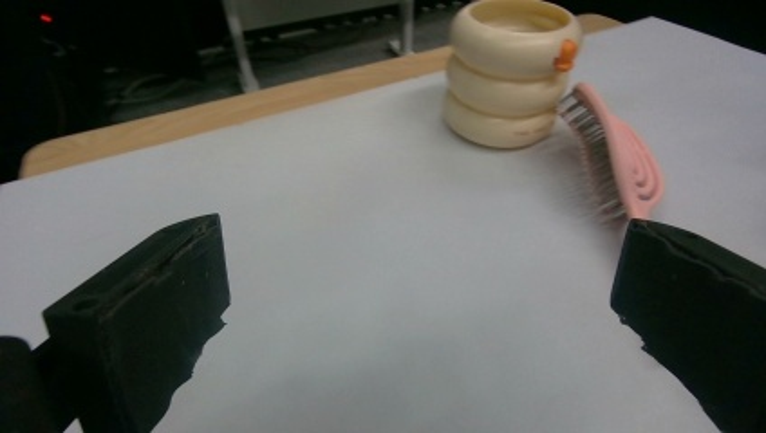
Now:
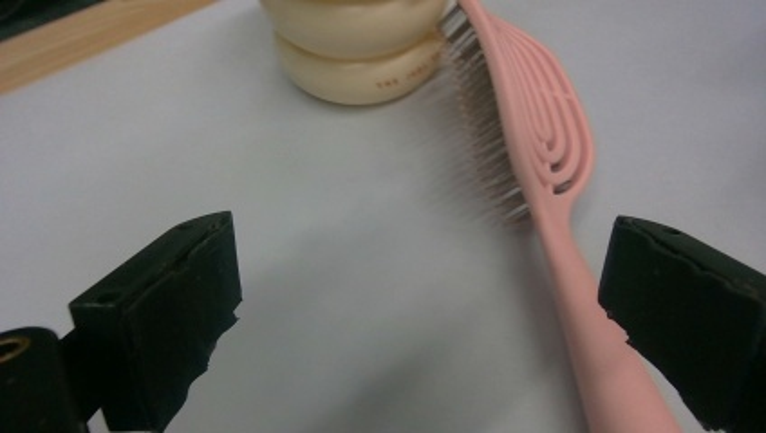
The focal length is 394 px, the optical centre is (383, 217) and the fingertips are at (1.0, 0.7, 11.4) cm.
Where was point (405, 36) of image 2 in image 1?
[537, 106]
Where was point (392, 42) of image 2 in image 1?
[528, 108]
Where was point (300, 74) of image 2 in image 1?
[460, 123]
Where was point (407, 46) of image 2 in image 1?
[536, 112]
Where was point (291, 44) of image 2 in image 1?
[459, 103]
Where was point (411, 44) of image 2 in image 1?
[539, 111]
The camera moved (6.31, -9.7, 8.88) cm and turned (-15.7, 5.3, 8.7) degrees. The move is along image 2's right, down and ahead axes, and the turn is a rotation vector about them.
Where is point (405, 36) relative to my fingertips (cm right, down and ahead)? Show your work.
Match in image 1: (537, 106)
Lens distortion: small
Corrected for the turn = (537, 106) rotated by (15.7, -5.3, -8.7) degrees = (485, -40)
Disparity in x = 485 - 405 = 80 px
Pixels from centre = 485 - 383 = 102 px
Depth = (focal length × move right - pixels from centre × move ahead) / disparity = (394 × 6.31 - 102 × 8.88) / 80 = (2486.14 - 905.76) / 80 = 1580.38 / 80 = 19.8 cm
Right of the camera = (x - centre x) × depth / focal length = (405 - 383) × 19.8 / 394 = 1.1 cm
Down from the camera = (y - centre y) × depth / focal length = (36 - 217) × 19.8 / 394 = -9.1 cm
Offset = (right, down, depth) - fingertips = (1.1, -9.1, 19.8) - (1.0, 0.7, 11.4) = (0.1, -9.8, 8.4) cm
Would closing now pinch that exact spot? no
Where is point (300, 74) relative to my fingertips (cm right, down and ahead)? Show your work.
Match in image 1: (460, 123)
Lens distortion: small
Corrected for the turn = (460, 123) rotated by (15.7, -5.3, -8.7) degrees = (404, -9)
Disparity in x = 404 - 300 = 104 px
Pixels from centre = 404 - 383 = 21 px
Depth = (focal length × move right - pixels from centre × move ahead) / disparity = (394 × 6.31 - 21 × 8.88) / 104 = (2486.14 - 186.48) / 104 = 2299.66 / 104 = 22.1 cm
Right of the camera = (x - centre x) × depth / focal length = (300 - 383) × 22.1 / 394 = -4.7 cm
Down from the camera = (y - centre y) × depth / focal length = (74 - 217) × 22.1 / 394 = -8.0 cm
Offset = (right, down, depth) - fingertips = (-4.7, -8.0, 22.1) - (1.0, 0.7, 11.4) = (-5.7, -8.7, 10.7) cm
Would closing now pinch that exact spot? no
